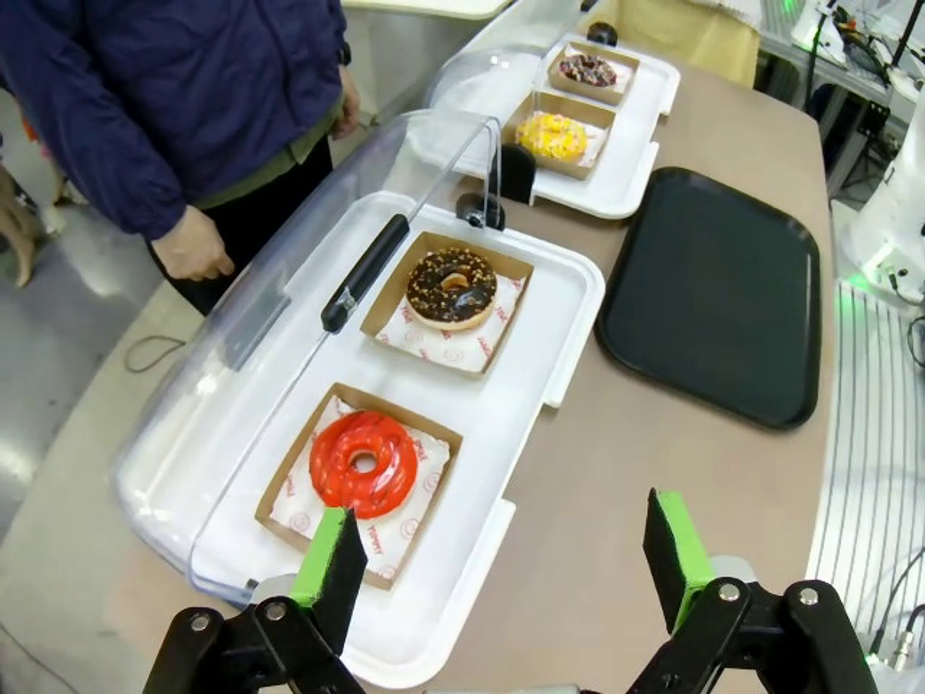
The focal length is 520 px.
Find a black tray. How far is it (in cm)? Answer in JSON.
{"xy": [711, 302], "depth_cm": 55.2}
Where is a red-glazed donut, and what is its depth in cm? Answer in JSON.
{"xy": [373, 492], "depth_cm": 40.8}
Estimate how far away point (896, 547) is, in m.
0.517
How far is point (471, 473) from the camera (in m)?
0.450
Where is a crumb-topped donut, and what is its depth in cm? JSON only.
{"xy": [454, 282], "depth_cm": 52.9}
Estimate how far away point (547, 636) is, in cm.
38.1
